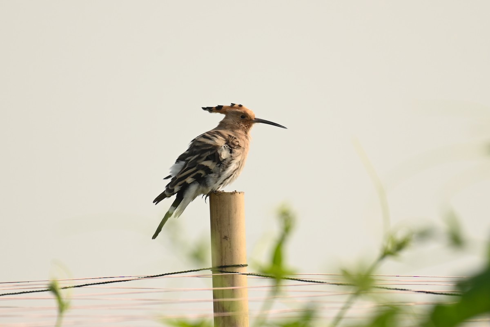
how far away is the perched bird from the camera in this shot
about 122 cm
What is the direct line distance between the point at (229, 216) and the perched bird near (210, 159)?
about 30 cm
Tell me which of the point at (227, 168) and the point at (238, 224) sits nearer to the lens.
the point at (238, 224)
